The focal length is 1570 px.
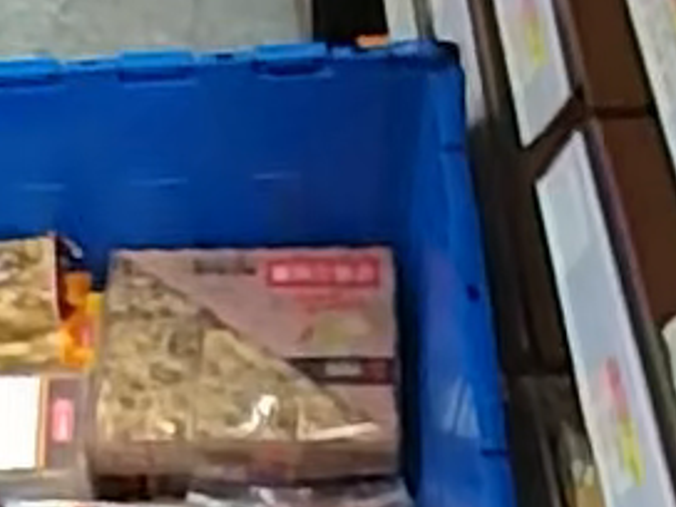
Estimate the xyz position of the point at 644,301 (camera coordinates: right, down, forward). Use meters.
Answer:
(0.140, 0.023, 0.730)

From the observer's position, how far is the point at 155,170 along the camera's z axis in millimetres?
1098

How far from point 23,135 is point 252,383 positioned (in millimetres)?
234

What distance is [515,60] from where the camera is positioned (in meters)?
0.887

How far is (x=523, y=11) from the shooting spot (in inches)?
35.99

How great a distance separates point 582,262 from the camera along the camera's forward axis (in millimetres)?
761

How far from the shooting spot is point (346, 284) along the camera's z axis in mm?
1128

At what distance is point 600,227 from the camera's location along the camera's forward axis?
2.534ft

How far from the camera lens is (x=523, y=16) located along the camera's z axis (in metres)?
0.908

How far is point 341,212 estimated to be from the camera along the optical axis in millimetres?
1123

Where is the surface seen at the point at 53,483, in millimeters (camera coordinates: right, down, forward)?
(-196, 158, 1061)

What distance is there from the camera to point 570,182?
797 mm

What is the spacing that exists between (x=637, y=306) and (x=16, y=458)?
498 millimetres

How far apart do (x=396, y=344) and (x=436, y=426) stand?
6.3cm

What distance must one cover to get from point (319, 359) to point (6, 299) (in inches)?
9.02

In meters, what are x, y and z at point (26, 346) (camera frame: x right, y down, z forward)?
(-0.224, 0.067, 1.110)

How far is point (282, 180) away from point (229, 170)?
0.037m
